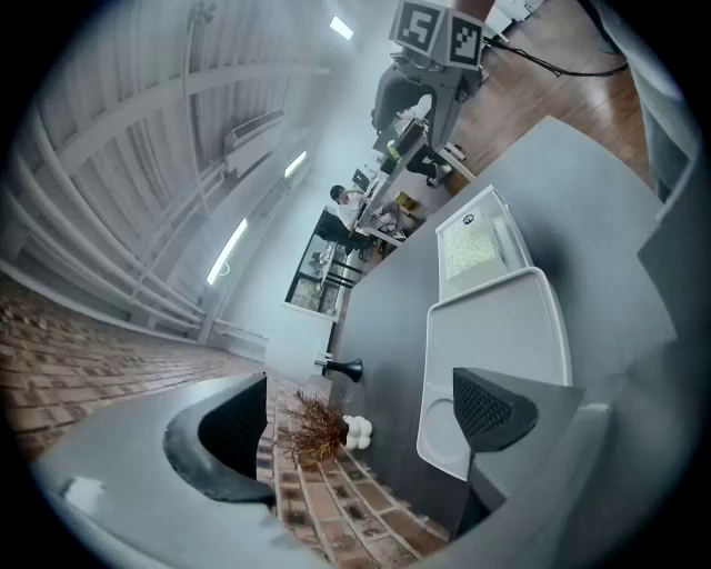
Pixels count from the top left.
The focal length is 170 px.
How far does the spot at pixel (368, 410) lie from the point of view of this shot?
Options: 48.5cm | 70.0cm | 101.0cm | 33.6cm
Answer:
48.5cm
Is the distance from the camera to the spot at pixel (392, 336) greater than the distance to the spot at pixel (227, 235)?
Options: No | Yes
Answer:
No
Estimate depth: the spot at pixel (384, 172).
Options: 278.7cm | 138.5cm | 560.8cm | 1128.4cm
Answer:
138.5cm
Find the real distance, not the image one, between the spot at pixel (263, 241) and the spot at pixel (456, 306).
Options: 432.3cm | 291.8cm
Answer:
432.3cm
